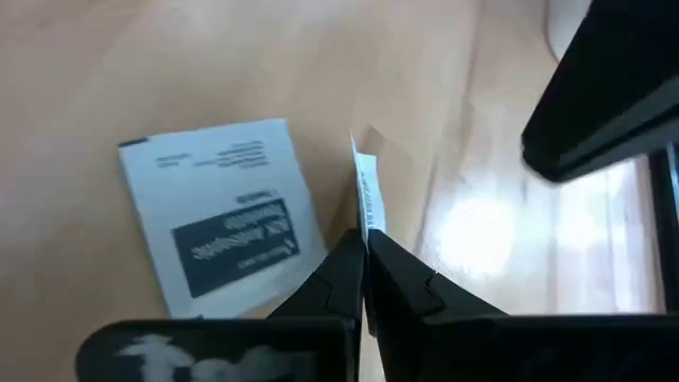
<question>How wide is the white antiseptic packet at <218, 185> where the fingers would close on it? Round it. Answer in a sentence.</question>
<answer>The physical width of the white antiseptic packet at <218, 185> comes out to 5 cm.</answer>
